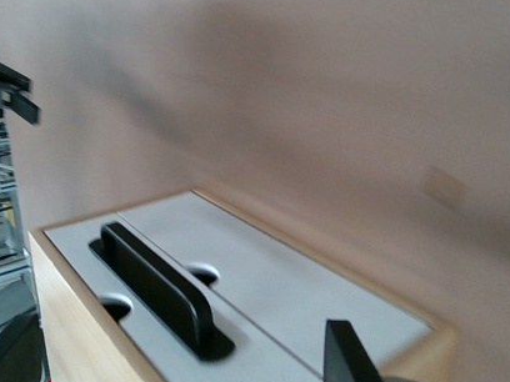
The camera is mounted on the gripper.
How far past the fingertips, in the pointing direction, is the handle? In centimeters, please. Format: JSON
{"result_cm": 17.2}
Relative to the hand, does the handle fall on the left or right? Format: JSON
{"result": "left"}
